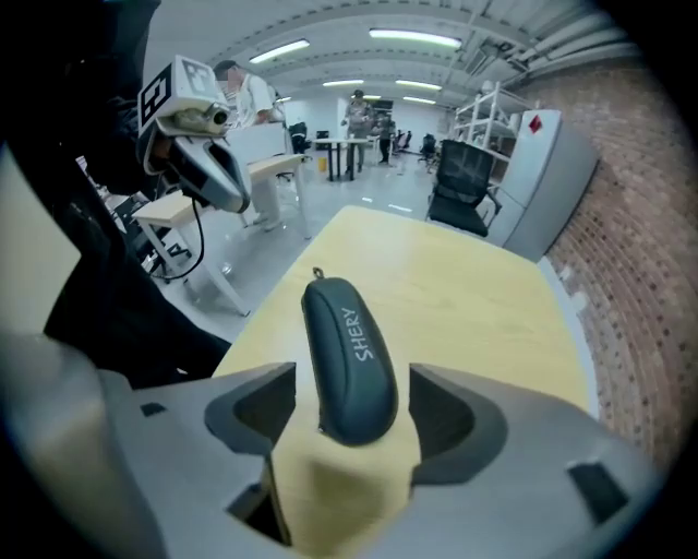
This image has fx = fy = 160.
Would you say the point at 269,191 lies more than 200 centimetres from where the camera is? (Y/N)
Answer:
N.
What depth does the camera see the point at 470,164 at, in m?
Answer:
1.02
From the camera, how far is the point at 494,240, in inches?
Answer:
53
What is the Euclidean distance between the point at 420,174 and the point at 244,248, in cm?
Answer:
427
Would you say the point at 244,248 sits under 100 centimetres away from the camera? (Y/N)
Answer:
N.
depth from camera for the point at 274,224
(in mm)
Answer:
1745
